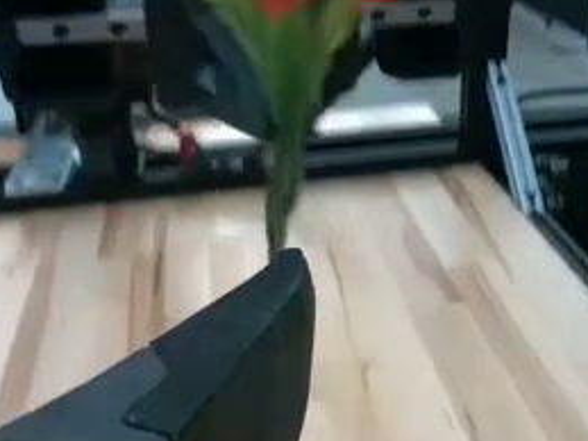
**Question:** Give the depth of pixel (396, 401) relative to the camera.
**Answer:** 452 millimetres

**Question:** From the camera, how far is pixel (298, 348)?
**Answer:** 97 millimetres

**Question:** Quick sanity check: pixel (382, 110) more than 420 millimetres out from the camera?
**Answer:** yes

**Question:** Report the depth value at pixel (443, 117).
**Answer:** 807 millimetres

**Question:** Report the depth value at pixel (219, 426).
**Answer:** 70 millimetres

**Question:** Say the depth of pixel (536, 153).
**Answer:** 739 millimetres

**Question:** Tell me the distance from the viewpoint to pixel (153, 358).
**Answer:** 76 millimetres

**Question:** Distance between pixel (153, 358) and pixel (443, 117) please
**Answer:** 765 millimetres

